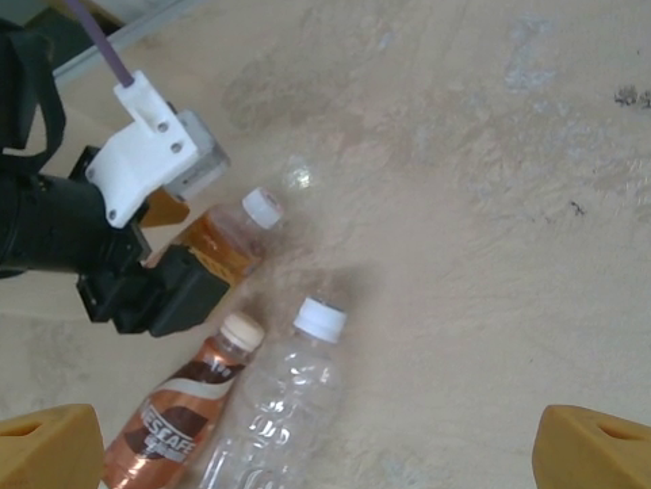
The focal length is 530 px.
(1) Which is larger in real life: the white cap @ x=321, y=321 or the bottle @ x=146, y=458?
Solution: the bottle
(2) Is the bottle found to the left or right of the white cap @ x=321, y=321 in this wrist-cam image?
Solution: left
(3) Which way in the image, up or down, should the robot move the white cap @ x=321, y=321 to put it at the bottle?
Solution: down
